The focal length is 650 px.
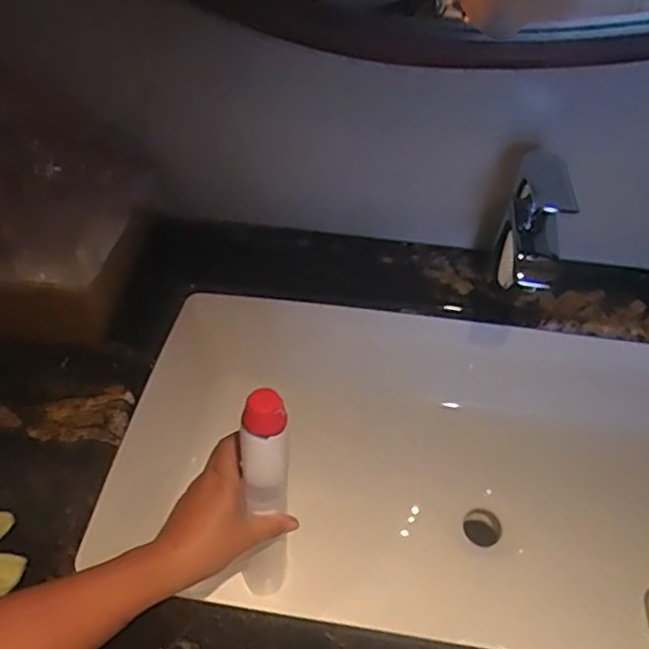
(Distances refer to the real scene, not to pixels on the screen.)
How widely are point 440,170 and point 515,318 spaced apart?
18.9 centimetres

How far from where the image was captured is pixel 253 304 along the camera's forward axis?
2.397 ft

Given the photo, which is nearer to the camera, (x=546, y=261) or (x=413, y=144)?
(x=546, y=261)

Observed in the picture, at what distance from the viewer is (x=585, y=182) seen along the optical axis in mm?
715

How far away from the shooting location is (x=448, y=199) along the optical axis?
76.1cm

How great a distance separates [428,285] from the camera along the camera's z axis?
76.0 cm

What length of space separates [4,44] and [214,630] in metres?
0.54

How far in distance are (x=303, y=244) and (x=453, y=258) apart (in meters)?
0.19

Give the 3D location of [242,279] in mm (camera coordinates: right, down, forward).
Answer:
(-99, -55, 779)

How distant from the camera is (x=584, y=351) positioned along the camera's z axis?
723 mm

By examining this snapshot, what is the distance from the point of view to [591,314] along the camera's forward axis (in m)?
0.74

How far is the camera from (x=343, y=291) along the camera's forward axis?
2.443ft

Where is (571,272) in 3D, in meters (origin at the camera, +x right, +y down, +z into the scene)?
(0.294, -0.062, 0.772)

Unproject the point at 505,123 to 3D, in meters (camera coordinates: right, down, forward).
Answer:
(0.186, -0.206, 0.664)

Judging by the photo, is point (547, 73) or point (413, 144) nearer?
point (547, 73)

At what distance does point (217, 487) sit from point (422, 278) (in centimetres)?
37.1

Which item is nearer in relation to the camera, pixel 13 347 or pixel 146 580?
pixel 146 580

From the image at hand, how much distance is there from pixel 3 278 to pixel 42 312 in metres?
0.05

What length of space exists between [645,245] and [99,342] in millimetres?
633

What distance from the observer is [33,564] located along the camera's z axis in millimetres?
521

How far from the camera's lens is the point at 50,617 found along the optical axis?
407mm

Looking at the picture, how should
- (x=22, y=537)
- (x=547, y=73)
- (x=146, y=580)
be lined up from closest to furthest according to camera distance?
(x=146, y=580) < (x=22, y=537) < (x=547, y=73)

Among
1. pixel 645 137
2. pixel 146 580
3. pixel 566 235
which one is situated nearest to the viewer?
pixel 146 580
